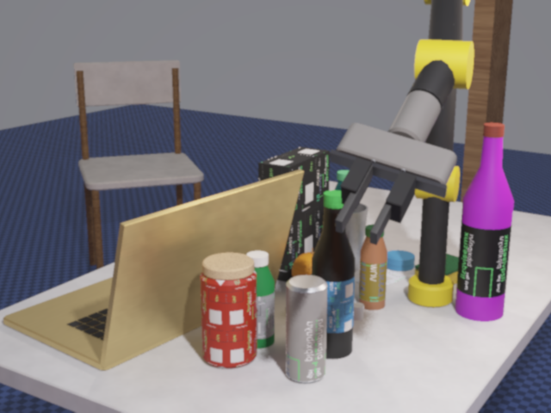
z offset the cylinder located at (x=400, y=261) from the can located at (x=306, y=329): 0.40 m.
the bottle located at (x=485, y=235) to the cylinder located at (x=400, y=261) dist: 0.26 m.
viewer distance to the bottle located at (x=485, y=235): 1.18 m.
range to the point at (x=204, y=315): 1.07 m.
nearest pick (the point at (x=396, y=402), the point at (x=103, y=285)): The point at (x=396, y=402).
